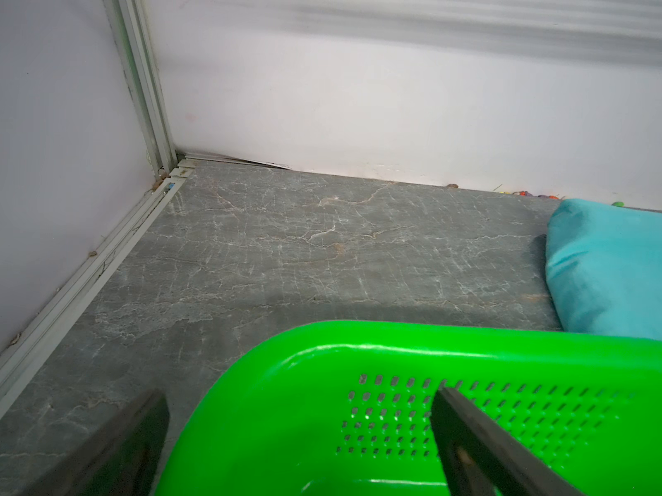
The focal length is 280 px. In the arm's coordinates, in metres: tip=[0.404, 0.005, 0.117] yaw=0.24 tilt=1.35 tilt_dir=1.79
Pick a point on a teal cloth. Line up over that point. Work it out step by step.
Teal cloth: pixel (615, 252)
Where the gripper would land: (285, 485)
Error right in the image ≈ 0.317 m
Error up in the image ≈ 0.160 m
Image right, in the arm's axes = (cos(yaw), sin(yaw)) = (cos(0.24), sin(0.24)) = (0.971, 0.238)
Image up, in the arm's axes = (-sin(yaw), cos(yaw)) = (-0.238, 0.971)
Move = error right × image right + error up × image up = 0.317 × (0.971, 0.238) + 0.160 × (-0.238, 0.971) = (0.270, 0.231) m
Target = tip + move = (0.404, 0.005) + (0.270, 0.231) = (0.674, 0.236) m
Distance to move = √(0.270² + 0.231²) = 0.355 m
Lined up to begin with (within 0.02 m)? 0.355 ≥ 0.02, so no
